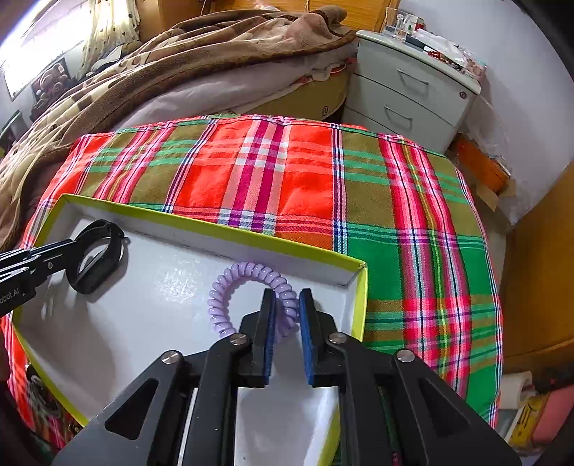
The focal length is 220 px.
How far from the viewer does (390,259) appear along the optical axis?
14.6cm

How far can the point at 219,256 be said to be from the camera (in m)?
0.139

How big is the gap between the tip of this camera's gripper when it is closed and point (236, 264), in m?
0.039

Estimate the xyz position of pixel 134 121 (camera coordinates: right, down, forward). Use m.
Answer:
(-0.293, -0.232, 0.308)

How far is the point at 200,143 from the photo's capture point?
0.631 feet

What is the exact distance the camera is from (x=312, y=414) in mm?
97

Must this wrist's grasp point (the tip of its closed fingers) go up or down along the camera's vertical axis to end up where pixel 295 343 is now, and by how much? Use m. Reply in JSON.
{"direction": "down", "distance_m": 0.023}

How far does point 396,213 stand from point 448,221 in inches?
2.29

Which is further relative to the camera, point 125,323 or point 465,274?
point 465,274

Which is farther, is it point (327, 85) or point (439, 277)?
point (327, 85)

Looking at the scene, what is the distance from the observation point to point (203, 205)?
15.9cm

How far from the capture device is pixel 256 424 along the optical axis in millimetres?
93

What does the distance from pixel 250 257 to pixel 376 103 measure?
0.716 meters

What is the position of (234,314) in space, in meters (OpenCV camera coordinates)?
(-0.030, 0.044, 0.124)

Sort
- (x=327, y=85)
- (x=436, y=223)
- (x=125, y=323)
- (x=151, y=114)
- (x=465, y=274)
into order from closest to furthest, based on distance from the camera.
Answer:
(x=125, y=323)
(x=465, y=274)
(x=436, y=223)
(x=151, y=114)
(x=327, y=85)

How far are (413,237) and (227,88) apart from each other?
44.9 centimetres

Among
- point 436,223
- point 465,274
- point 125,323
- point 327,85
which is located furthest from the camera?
point 327,85

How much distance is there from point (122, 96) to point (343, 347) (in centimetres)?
53.8

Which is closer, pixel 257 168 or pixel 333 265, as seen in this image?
pixel 333 265

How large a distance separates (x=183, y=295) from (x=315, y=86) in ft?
2.213

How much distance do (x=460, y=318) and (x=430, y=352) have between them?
40mm

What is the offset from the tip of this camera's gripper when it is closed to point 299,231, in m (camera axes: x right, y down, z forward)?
(0.008, -0.043, 0.025)

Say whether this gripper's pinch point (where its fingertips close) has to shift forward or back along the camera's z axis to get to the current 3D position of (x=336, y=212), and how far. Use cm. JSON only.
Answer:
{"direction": "forward", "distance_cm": 3.3}

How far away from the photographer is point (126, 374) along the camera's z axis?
0.320 feet

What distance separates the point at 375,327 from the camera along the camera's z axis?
0.125 m

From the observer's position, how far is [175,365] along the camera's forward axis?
6.0 cm

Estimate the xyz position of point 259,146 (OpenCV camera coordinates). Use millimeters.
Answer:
(-24, -86, 187)
